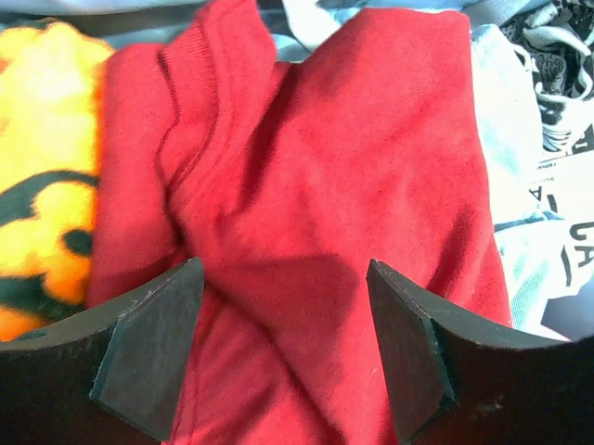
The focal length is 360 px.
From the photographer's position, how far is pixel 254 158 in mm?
150

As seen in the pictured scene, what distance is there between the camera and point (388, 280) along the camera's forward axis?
0.116 m

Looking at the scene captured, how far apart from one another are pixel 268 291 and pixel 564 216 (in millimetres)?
245

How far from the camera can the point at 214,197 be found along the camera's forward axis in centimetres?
14.3

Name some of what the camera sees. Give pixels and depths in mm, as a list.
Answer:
- red garment (325, 185): 152 mm

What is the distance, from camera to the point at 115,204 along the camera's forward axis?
12.5 centimetres

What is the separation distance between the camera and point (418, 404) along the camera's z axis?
8.8cm

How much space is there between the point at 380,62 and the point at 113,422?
160 mm

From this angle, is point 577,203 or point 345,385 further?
point 577,203

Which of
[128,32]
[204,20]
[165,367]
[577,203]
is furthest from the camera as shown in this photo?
[577,203]

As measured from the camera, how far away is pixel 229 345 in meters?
0.147

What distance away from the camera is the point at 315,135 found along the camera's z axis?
6.00 inches

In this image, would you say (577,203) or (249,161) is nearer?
(249,161)

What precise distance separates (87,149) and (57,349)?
0.290 ft

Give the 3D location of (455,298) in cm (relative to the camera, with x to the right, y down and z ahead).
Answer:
(7.4, 3.6, 17.4)

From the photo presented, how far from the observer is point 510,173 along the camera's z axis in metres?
0.213

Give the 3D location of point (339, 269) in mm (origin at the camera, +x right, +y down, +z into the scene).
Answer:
(16, 19, 150)

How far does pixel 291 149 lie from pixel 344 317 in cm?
7.2
